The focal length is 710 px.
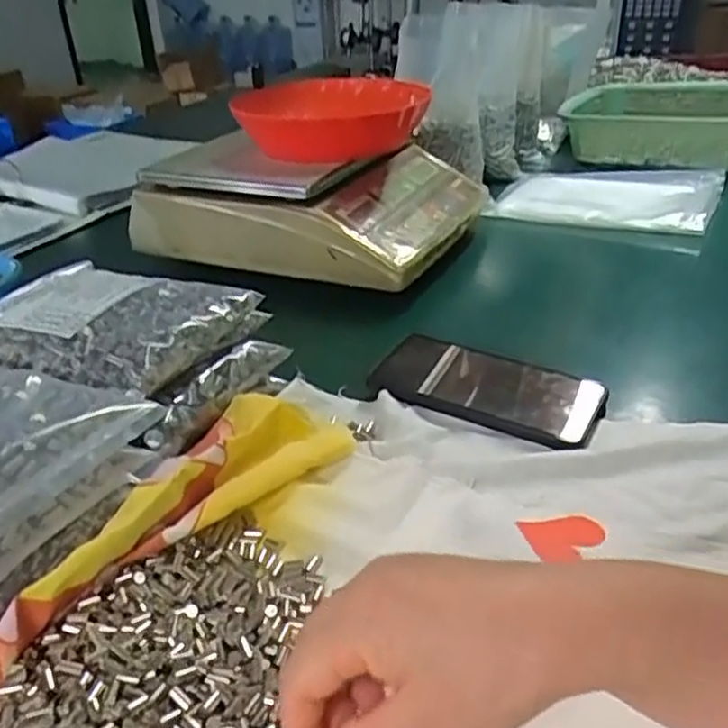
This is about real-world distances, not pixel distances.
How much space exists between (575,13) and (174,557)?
0.958 meters

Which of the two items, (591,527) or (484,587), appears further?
(591,527)

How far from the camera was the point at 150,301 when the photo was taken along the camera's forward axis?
468 millimetres

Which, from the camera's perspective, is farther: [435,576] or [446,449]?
[446,449]

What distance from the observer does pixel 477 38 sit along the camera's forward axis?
88.0cm

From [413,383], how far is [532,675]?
32.7cm

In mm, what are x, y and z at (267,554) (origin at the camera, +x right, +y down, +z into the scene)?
(-54, 107, 400)

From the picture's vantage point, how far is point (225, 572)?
38.3 cm

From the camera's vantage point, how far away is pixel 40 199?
3.100 ft

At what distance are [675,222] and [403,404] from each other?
44.8cm

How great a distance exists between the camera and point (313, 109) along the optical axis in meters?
0.770

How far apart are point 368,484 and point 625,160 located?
745mm

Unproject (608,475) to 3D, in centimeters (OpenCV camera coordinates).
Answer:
(15.1, 6.9, 43.9)

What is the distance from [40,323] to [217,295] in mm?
111

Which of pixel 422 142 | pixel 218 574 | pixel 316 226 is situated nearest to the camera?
pixel 218 574

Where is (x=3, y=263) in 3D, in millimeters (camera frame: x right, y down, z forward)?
(-319, -89, 629)

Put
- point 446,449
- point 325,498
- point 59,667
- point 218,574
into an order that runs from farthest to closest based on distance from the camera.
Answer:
point 446,449
point 325,498
point 218,574
point 59,667

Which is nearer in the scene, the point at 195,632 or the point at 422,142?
the point at 195,632

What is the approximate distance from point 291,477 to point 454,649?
0.211 metres

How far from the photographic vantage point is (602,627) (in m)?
0.241

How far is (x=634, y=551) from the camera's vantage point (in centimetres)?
38.9

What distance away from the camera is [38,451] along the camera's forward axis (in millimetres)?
338

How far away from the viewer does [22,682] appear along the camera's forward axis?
0.318m
